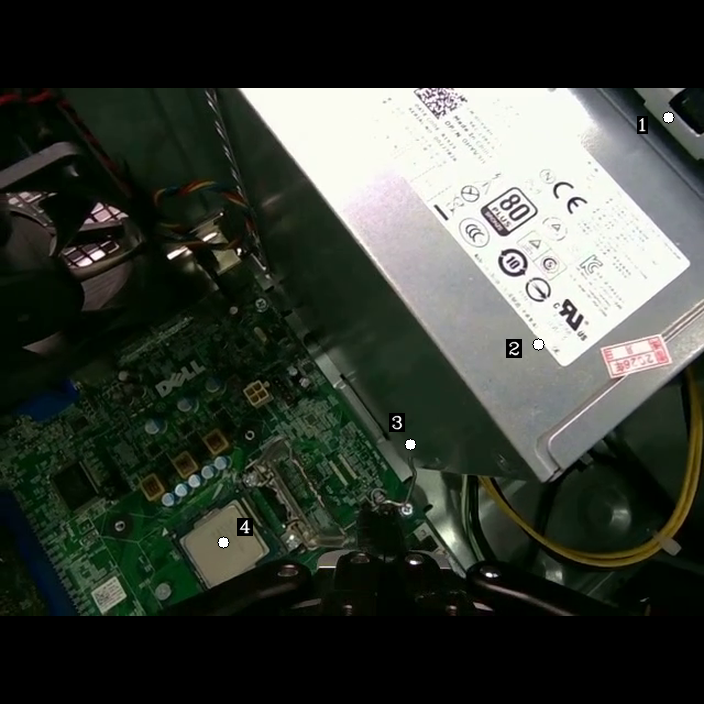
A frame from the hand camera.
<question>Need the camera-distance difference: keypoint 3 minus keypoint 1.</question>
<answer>0.091 m</answer>
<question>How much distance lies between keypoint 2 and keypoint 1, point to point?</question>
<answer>0.066 m</answer>
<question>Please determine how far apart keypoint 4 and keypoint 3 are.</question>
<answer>0.101 m</answer>
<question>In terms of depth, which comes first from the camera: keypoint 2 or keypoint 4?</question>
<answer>keypoint 2</answer>
